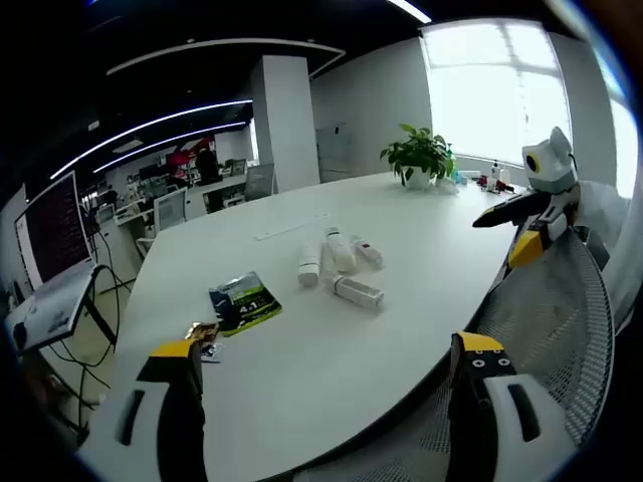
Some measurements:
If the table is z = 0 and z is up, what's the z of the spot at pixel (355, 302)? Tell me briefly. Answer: Measured up from the table, the spot at pixel (355, 302) is at 0.0 cm.
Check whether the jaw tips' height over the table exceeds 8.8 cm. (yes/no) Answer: yes
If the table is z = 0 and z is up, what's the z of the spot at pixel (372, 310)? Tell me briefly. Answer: The spot at pixel (372, 310) is 0.0 cm above the table.
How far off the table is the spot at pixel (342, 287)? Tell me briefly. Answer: Relative to the table, the height of the spot at pixel (342, 287) is 2.3 cm.
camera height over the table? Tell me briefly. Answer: The camera is 24.9 cm above the table.
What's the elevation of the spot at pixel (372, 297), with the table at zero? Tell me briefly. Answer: The spot at pixel (372, 297) is 2.4 cm above the table.
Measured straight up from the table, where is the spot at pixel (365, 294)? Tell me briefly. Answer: Relative to the table, the height of the spot at pixel (365, 294) is 2.4 cm.
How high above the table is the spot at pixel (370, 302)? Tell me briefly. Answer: The spot at pixel (370, 302) is 1.5 cm above the table.
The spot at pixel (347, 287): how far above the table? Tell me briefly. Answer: Measured up from the table, the spot at pixel (347, 287) is at 2.5 cm.
